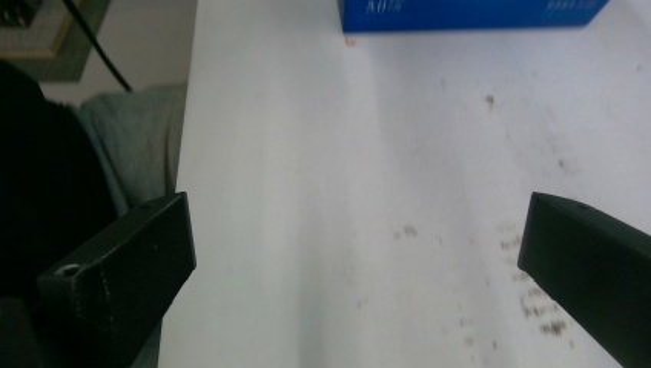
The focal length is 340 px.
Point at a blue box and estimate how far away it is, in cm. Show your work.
Position in the image: (369, 16)
Opposite edges: (341, 16), (594, 16)
Apparent size = 594 - 341 = 253 px
True size ≈ 24.4 cm
Distance = focal length * true size / apparent size = 340 * 24.4 / 253 = 32.8 cm
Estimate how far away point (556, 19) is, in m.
0.316
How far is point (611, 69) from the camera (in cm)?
30.4
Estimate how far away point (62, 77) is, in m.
1.092
